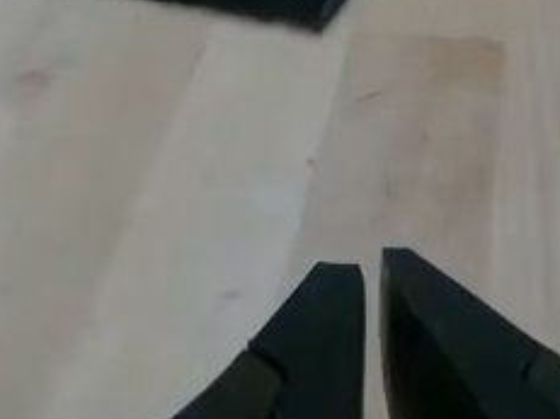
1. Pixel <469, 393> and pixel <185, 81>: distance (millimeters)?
193
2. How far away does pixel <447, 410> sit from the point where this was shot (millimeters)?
76
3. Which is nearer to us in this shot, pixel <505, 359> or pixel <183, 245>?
pixel <505, 359>
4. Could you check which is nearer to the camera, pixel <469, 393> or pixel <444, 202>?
pixel <469, 393>
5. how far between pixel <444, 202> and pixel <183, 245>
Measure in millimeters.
70
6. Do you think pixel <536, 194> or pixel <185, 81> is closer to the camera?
pixel <536, 194>
